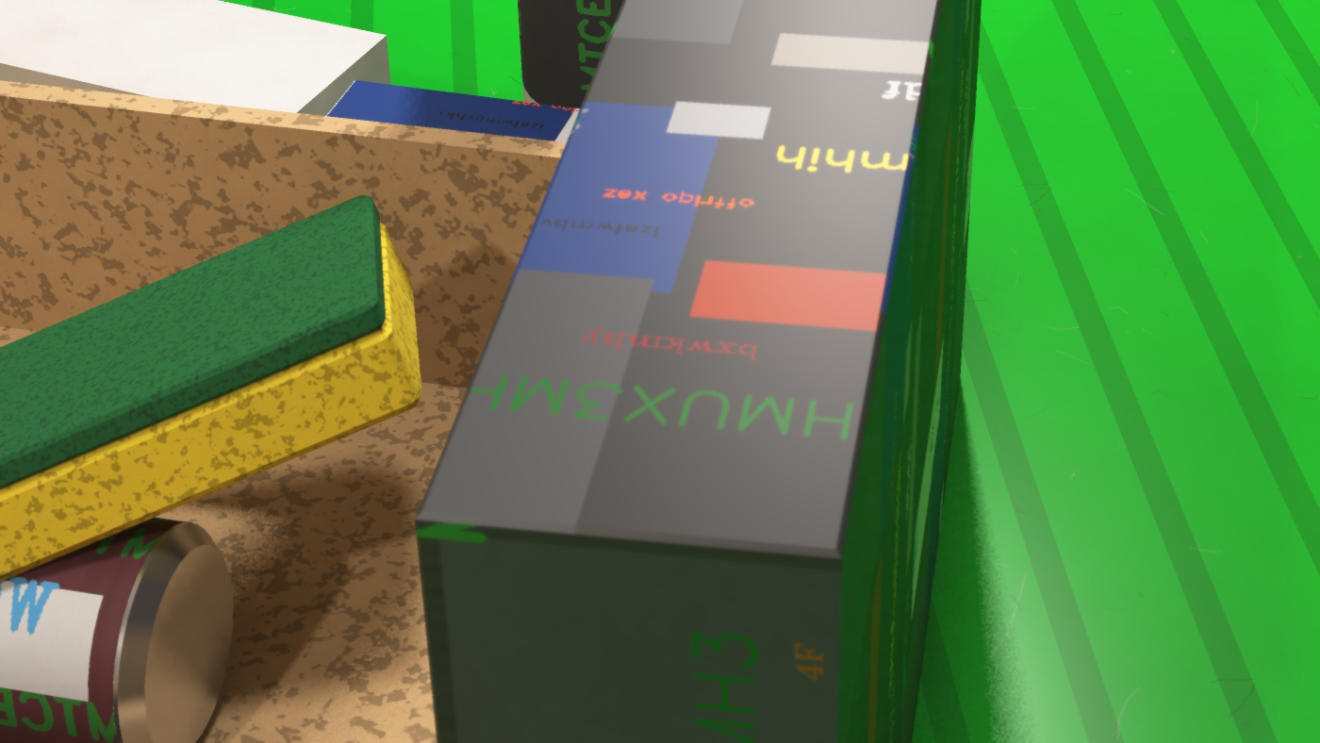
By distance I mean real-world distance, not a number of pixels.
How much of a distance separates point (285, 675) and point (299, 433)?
8.0cm

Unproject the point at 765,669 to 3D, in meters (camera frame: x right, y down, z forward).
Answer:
(0.013, 0.038, 0.321)

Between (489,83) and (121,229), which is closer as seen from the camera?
(121,229)

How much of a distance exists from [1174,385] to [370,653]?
222 millimetres

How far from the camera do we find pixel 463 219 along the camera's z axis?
0.62 m

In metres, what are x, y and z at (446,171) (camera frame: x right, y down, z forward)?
(-0.052, -0.049, 0.618)

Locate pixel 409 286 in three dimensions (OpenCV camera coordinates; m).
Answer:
(-0.056, -0.019, 0.565)

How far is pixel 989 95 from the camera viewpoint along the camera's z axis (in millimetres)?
781

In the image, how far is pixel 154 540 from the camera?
522mm

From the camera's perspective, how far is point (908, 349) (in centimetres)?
41.4

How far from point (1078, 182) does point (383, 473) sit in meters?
0.23

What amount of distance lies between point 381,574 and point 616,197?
0.24 metres

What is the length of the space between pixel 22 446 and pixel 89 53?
221 mm

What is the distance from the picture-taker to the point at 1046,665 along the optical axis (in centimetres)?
56.8

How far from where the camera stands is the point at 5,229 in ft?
2.18

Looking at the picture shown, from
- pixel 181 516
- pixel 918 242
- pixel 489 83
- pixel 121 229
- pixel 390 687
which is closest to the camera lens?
pixel 918 242

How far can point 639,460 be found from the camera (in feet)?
1.06

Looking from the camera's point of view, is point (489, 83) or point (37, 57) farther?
point (489, 83)

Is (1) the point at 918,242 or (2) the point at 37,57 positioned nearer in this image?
(1) the point at 918,242

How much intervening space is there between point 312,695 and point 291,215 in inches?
5.33

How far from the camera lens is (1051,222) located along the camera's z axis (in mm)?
721

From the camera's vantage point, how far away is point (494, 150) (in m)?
0.61

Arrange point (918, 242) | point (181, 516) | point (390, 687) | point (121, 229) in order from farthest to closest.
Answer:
point (121, 229)
point (181, 516)
point (390, 687)
point (918, 242)
